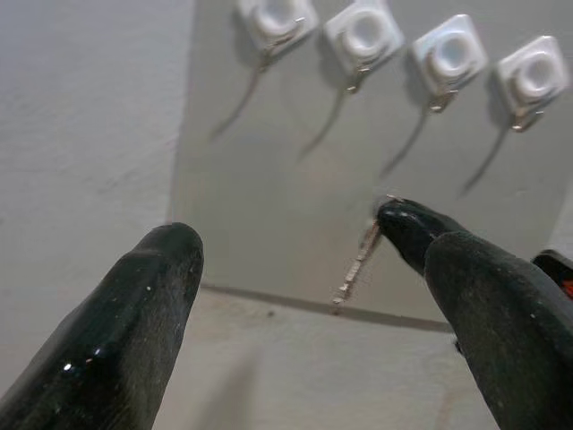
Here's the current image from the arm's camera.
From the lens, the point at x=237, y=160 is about 26 cm away.
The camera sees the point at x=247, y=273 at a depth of 29 cm.
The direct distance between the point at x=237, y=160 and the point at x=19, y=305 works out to 21 cm.
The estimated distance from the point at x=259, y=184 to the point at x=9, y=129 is 18 cm.
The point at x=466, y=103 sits 26 cm from the camera.
